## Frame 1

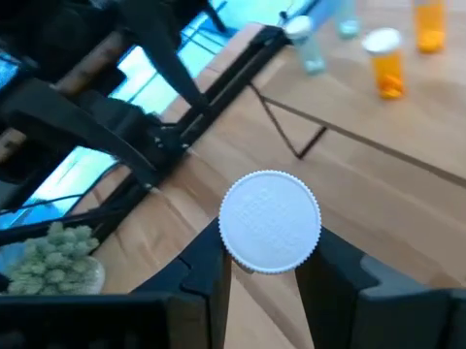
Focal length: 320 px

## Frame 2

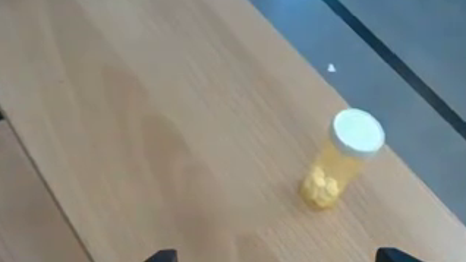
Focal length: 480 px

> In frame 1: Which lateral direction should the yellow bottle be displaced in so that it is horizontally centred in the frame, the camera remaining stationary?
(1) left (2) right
(1) left
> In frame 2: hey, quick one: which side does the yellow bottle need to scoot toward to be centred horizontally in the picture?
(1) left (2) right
(1) left
